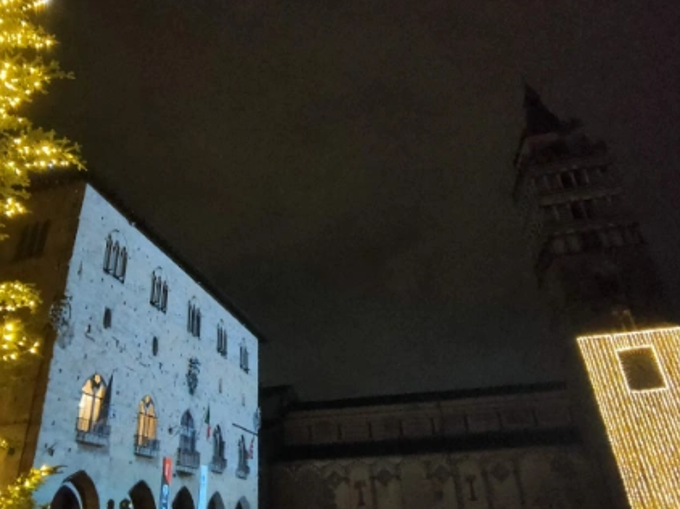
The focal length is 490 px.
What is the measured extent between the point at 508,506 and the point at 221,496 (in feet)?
67.2

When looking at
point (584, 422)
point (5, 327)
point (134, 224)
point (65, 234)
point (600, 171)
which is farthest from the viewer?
point (600, 171)

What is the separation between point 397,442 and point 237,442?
51.2ft

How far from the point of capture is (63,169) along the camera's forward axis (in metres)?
20.7

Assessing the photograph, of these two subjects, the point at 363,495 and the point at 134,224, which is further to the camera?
the point at 363,495

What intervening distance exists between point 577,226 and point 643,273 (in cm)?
555

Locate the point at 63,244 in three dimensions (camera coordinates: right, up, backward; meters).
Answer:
(-11.51, 0.42, -19.43)

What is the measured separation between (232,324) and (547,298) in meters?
25.0

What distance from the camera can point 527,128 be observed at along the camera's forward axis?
4720 cm

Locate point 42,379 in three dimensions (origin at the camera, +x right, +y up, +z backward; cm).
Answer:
(-1076, -452, -1650)

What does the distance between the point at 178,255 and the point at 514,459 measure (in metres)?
27.9

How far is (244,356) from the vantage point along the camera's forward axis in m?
35.1

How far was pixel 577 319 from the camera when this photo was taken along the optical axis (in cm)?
3592

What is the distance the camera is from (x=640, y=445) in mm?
28339

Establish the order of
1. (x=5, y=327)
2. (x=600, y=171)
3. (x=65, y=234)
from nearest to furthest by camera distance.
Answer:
(x=5, y=327), (x=65, y=234), (x=600, y=171)

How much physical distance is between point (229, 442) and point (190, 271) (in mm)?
11181

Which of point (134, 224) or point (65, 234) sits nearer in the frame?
point (65, 234)

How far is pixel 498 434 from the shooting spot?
1594 inches

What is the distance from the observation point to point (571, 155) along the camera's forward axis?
145ft

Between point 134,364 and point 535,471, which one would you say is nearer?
point 134,364

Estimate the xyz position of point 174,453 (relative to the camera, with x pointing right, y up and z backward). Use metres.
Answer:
(-8.32, -10.01, -23.38)

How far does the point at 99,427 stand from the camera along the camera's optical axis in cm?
1846

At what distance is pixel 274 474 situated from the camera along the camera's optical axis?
38.5 m
